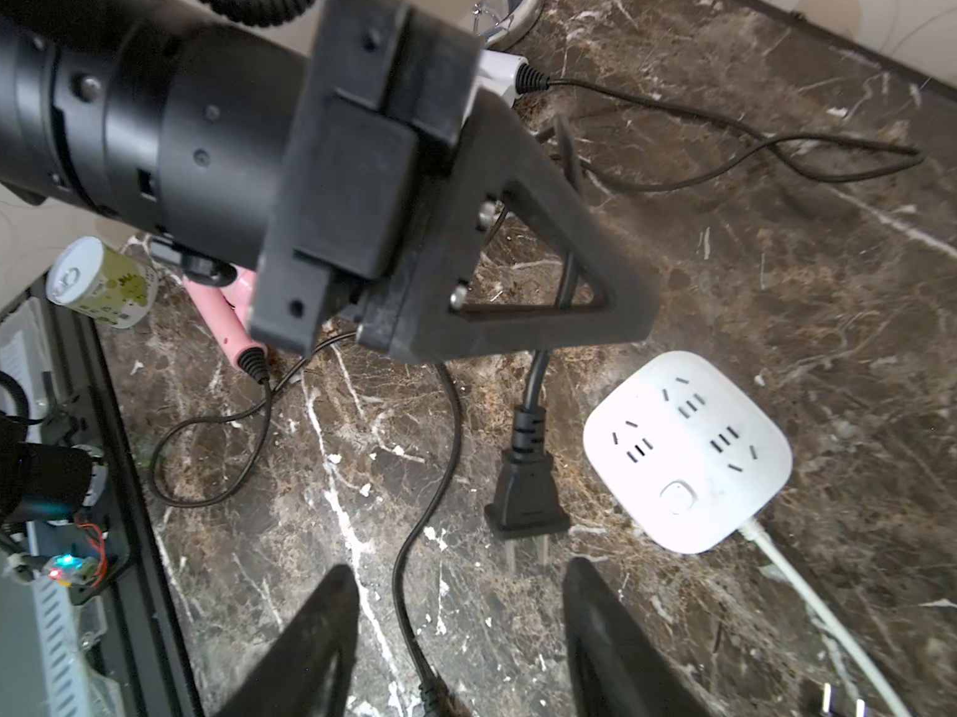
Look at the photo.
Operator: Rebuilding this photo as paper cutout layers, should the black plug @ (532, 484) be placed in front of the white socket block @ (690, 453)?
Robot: yes
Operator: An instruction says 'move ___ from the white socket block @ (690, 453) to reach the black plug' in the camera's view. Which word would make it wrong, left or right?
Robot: right
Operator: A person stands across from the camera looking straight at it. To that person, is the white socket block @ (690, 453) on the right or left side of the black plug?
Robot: left
